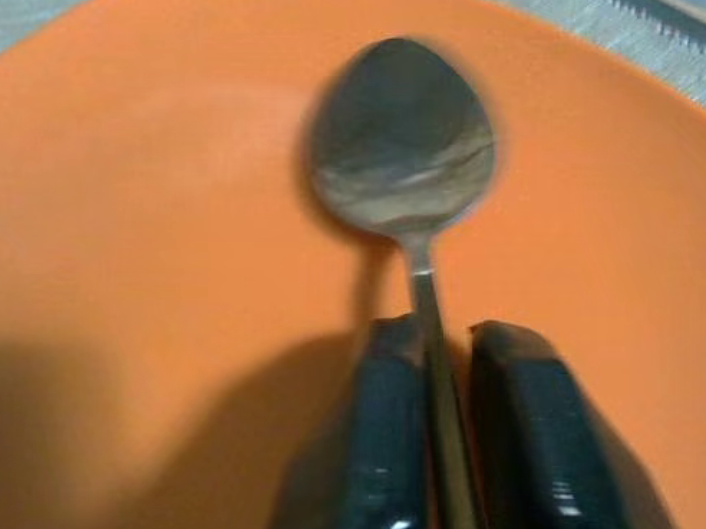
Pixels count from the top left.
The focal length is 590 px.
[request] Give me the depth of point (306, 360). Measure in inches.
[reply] 4.4
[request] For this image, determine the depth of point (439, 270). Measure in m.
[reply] 0.118
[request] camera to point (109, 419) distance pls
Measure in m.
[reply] 0.109
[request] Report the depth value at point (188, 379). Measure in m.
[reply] 0.112
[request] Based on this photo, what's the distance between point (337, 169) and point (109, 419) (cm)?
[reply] 6.9
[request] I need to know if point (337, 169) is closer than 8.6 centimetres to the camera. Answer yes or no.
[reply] no
